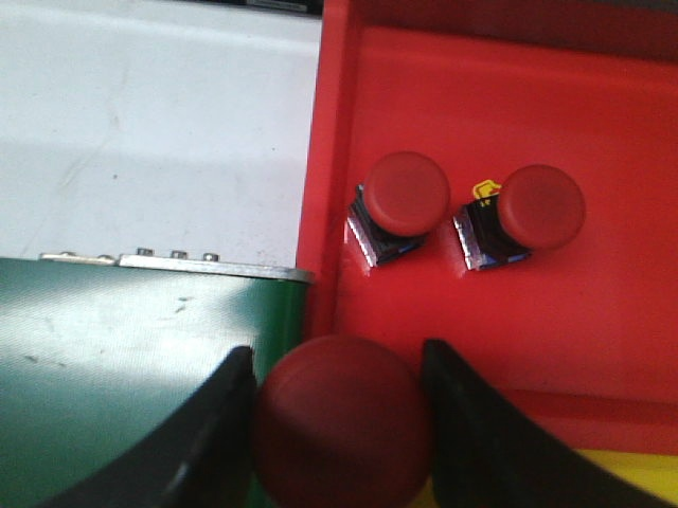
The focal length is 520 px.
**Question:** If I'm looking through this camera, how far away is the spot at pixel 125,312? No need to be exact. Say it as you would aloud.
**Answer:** Eight inches.

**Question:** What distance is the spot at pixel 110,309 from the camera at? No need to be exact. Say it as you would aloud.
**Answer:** Eight inches.

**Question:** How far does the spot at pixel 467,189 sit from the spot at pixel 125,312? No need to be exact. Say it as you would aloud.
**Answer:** Eight inches.

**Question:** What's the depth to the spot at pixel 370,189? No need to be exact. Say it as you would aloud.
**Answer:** Nine inches.

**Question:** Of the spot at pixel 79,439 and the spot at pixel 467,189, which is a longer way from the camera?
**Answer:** The spot at pixel 467,189.

